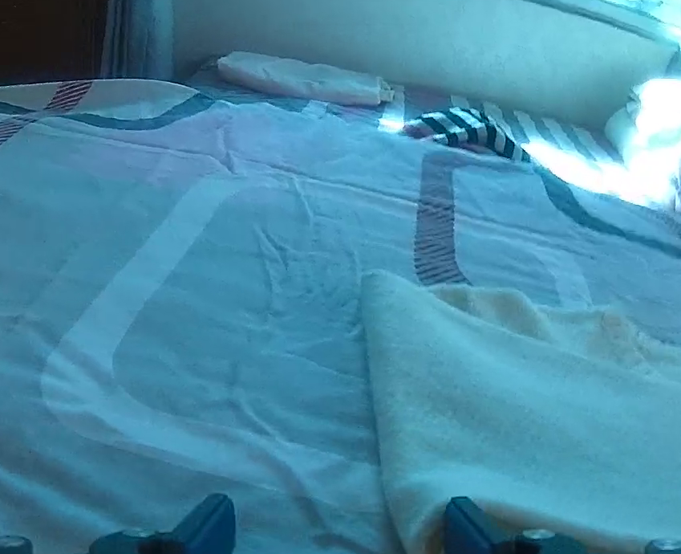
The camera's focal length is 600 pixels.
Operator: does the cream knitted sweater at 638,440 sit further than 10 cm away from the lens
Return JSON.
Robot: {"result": true}
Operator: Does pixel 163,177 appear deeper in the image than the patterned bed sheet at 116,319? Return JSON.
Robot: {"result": true}
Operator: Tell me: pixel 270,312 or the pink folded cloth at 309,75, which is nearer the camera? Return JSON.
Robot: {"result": "pixel 270,312"}
